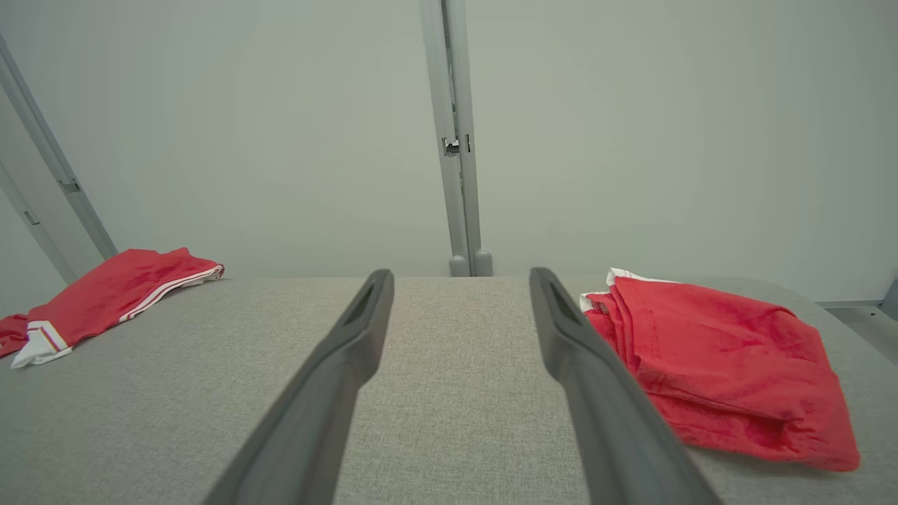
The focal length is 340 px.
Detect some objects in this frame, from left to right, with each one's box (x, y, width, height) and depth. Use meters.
1. red folded cloth: [12, 248, 212, 120], 0.485 m
2. red folded cloth: [582, 269, 277, 202], 0.230 m

